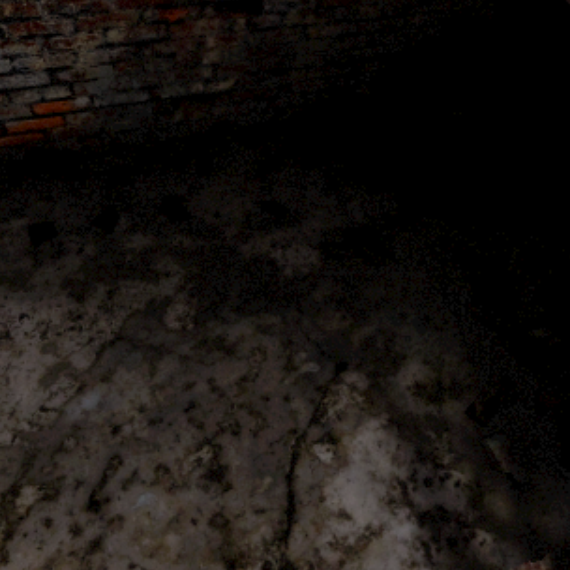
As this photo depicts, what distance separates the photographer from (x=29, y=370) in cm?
303

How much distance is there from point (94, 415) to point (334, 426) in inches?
44.4

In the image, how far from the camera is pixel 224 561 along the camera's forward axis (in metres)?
2.58

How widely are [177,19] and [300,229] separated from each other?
1.29 metres

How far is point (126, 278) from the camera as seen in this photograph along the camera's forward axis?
3.35 meters

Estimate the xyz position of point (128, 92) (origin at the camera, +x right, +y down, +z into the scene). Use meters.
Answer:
(-0.86, -1.09, 3.57)

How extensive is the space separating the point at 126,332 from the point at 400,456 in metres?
1.51

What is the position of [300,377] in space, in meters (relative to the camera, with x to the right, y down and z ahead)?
(0.10, 0.48, 3.06)

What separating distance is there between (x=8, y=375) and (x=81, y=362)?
1.06 ft

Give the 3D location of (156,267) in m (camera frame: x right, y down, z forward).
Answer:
(-0.68, -0.09, 3.39)

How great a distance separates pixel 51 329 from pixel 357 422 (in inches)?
62.8

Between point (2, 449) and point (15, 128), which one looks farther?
point (15, 128)

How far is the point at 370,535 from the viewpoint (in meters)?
2.65

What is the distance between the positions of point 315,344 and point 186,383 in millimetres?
683

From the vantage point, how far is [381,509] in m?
2.71

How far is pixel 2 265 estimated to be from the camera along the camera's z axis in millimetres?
3357

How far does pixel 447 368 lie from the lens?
3119 millimetres

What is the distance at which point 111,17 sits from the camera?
3.18 metres

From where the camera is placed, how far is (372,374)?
309 cm
